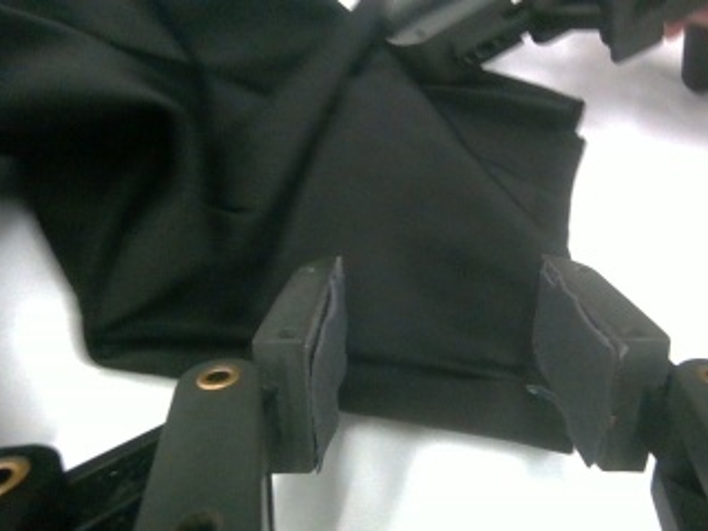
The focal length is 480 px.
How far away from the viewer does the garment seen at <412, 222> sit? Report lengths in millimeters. The camera is 131 mm from the garment seen at <412, 222>.
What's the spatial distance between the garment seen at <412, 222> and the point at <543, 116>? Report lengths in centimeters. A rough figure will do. Around 8 cm.
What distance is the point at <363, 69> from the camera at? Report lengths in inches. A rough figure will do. Roughly 7 in from the viewpoint.
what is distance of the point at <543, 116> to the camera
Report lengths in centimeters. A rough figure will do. About 17 cm from the camera.
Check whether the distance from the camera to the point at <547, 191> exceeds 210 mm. no
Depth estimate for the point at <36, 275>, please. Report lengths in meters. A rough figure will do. Depth: 0.11 m.
